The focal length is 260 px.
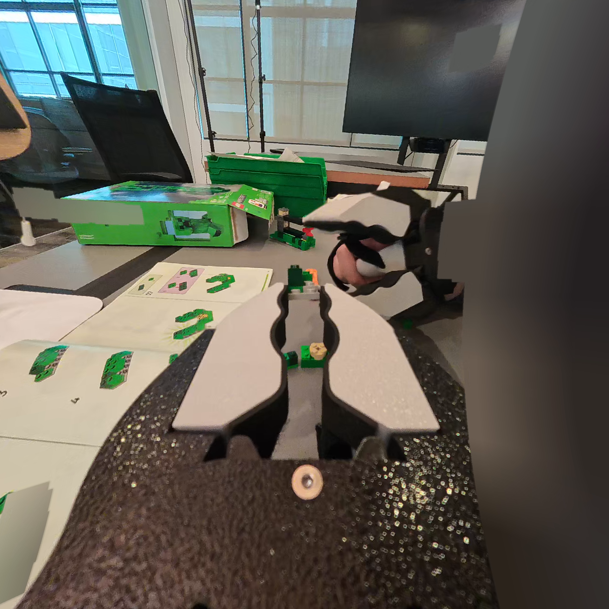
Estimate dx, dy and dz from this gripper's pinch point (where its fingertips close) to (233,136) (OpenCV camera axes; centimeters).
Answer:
(-108.1, -253.9, 373.3)

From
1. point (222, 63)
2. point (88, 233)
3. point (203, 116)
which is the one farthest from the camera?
point (203, 116)

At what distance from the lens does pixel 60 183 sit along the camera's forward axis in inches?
105.19

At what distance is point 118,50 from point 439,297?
5.437 m

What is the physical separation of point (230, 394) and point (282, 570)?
39 mm

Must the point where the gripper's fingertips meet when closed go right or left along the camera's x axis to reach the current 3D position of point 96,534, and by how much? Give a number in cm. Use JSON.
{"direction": "left", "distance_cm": 3.7}

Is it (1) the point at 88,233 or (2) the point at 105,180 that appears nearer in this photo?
(1) the point at 88,233

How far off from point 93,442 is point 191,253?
0.340 metres

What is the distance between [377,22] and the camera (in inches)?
81.96

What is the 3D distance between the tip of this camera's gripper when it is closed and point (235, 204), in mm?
365

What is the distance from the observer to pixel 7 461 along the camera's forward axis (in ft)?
0.496

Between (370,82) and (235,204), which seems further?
(370,82)

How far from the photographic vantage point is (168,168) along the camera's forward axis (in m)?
1.302

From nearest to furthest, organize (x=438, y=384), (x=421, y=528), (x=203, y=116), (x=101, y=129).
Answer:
(x=421, y=528) < (x=438, y=384) < (x=101, y=129) < (x=203, y=116)

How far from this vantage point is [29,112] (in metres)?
2.646

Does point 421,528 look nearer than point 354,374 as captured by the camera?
Yes

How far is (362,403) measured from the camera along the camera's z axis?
6.9 centimetres

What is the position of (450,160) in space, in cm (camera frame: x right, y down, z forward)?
(207.3, -203.3, 361.8)

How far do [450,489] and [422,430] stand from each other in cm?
1.4

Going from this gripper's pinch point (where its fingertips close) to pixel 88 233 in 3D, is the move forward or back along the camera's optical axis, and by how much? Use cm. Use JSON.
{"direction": "forward", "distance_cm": 29.2}

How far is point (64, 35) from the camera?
345.1 cm

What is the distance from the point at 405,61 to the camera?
2179mm

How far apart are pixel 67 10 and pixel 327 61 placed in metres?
3.429

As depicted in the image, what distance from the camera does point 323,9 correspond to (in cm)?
308.6

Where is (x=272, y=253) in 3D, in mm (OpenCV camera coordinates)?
(-58, -92, 460)

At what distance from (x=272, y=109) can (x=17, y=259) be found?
137.28 inches

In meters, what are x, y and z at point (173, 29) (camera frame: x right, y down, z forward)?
(-1.643, -3.459, 3.215)
